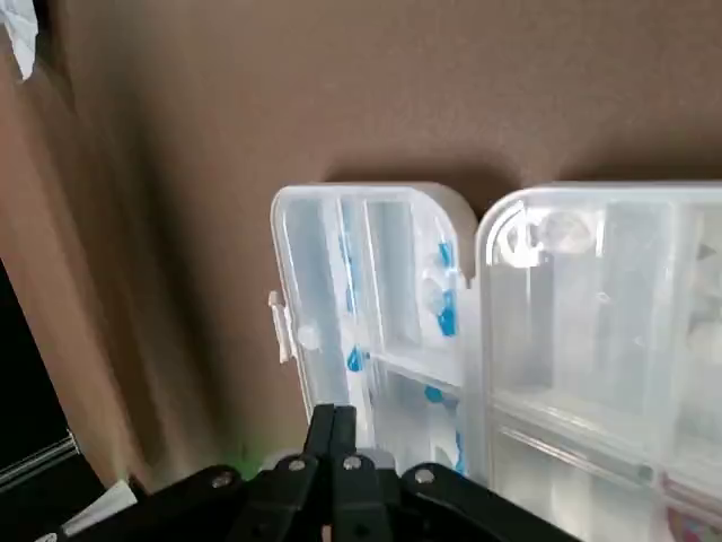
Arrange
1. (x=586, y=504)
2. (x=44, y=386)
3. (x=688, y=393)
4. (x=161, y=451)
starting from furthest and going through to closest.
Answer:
1. (x=44, y=386)
2. (x=161, y=451)
3. (x=586, y=504)
4. (x=688, y=393)

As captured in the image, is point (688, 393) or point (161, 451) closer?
point (688, 393)

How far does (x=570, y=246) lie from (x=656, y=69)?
36mm

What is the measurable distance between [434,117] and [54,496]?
1314 mm

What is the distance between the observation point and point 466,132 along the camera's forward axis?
11.0cm

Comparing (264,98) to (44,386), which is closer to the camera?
(264,98)

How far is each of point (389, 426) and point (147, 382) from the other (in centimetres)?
32.2

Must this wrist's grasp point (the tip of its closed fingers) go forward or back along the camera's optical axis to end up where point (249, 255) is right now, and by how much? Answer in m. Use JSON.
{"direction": "forward", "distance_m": 0.046}

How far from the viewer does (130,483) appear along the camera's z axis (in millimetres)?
650

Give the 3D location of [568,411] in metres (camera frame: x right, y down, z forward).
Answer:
(0.050, 0.034, 0.106)

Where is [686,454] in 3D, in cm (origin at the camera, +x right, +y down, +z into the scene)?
(6.6, 3.7, 8.8)

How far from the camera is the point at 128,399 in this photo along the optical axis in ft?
1.60

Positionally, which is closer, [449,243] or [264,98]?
[449,243]

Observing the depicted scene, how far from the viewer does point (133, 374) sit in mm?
431

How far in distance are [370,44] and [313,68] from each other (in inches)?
0.99

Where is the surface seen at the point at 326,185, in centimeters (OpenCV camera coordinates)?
(-1.2, -2.8, 14.1)

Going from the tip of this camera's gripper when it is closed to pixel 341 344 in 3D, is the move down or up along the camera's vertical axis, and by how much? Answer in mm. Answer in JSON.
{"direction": "up", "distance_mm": 26}

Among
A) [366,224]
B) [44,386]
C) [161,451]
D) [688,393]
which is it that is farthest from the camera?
[44,386]

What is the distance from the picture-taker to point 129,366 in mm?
436

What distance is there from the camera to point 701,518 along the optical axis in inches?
3.54

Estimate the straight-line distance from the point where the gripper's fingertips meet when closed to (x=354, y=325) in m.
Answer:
0.04

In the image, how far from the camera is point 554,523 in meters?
0.12

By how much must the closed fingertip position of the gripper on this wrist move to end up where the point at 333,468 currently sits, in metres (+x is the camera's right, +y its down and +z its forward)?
(0.001, -0.005, -0.046)

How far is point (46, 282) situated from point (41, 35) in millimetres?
427

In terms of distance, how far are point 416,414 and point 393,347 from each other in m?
0.03

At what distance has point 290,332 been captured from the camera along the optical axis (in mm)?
190

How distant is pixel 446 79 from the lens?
0.358ft
